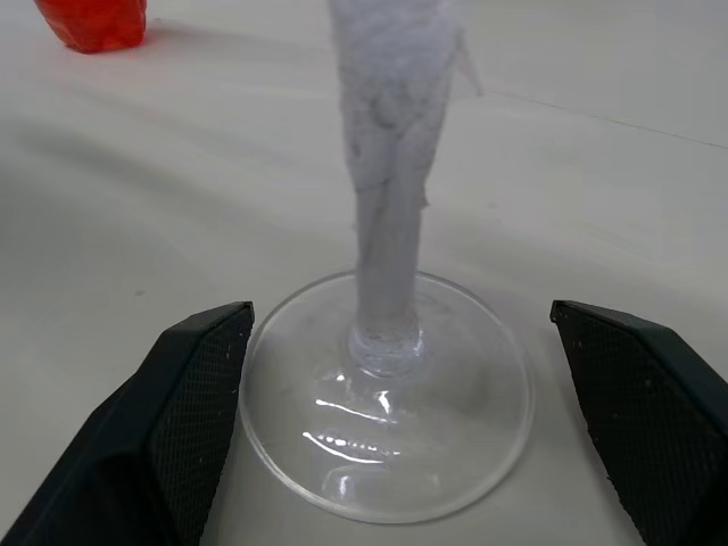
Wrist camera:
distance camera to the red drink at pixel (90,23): 29.8 centimeters
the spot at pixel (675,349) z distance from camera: 7.0 centimeters
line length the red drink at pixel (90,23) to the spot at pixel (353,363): 31.7 centimeters
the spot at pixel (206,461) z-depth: 7.3 centimeters
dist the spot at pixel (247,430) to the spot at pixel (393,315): 4.3 centimeters
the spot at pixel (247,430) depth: 10.3 centimeters
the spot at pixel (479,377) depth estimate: 10.9 centimeters
